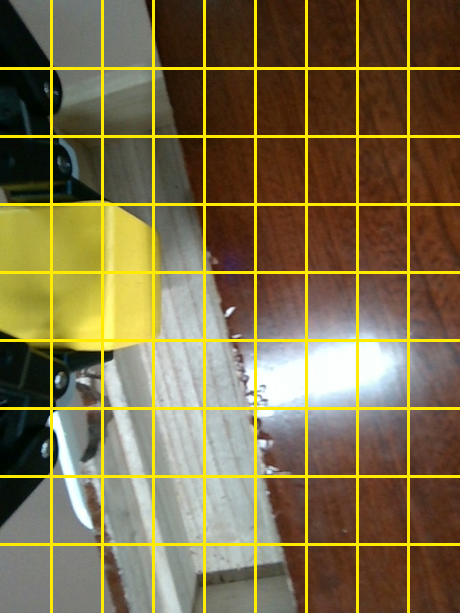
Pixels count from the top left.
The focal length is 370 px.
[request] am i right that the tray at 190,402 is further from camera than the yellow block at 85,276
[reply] yes
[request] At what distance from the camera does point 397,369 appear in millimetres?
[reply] 146
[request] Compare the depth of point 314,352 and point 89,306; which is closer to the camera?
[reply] point 89,306
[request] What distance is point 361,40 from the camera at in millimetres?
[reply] 140
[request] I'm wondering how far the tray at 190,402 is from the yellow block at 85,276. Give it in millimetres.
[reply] 141
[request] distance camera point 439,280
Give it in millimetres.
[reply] 143
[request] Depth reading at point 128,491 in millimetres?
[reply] 203
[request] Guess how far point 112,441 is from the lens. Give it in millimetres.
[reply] 202
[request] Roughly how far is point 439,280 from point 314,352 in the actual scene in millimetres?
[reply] 56
